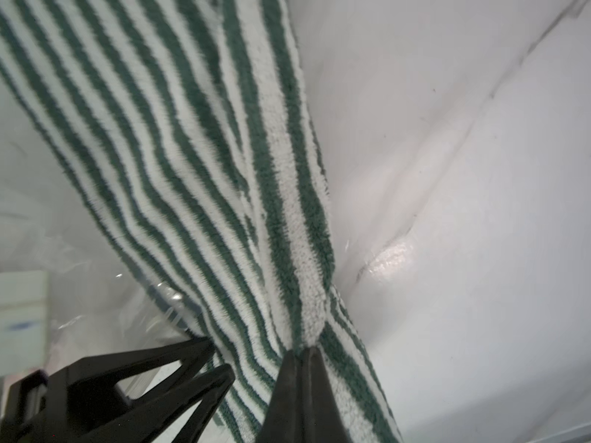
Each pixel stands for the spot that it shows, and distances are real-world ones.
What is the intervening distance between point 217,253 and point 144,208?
0.051 m

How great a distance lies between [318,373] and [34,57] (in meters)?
0.206

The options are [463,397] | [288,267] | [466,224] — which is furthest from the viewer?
[463,397]

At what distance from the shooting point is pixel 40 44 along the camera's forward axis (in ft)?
0.451

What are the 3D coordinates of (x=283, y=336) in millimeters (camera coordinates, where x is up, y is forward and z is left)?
(-39, 91, 4)

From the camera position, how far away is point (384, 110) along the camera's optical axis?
142 millimetres

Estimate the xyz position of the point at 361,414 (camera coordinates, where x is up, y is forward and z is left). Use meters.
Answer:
(-0.069, 0.095, -0.026)

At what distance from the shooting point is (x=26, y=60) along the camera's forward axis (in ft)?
0.466

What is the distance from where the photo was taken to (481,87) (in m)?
0.134

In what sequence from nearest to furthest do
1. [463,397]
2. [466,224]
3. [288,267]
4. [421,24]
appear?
[288,267] < [421,24] < [466,224] < [463,397]

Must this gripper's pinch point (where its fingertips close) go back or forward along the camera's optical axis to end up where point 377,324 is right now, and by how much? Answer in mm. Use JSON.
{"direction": "forward", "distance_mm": 79}

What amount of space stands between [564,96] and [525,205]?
5.7cm

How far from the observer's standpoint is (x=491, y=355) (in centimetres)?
17.0

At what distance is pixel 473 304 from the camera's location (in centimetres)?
16.3

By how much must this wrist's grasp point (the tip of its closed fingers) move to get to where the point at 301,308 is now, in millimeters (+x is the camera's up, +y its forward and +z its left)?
(21, -6, 2)

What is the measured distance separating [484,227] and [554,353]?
4.03 inches

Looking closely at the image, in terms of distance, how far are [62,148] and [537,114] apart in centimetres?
27.8

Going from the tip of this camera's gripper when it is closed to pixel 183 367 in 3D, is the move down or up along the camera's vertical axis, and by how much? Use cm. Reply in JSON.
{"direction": "down", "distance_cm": 4.6}

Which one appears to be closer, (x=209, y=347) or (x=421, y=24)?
(x=421, y=24)

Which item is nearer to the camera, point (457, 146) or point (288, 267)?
point (288, 267)

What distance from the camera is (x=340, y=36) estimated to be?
0.136 m

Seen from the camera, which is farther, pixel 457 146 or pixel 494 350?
pixel 494 350

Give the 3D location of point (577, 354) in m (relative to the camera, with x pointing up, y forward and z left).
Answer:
(-0.085, 0.163, -0.193)

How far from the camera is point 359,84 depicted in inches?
5.52

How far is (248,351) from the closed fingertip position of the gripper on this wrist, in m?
0.095

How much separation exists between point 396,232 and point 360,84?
0.086m

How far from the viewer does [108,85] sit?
0.453 feet
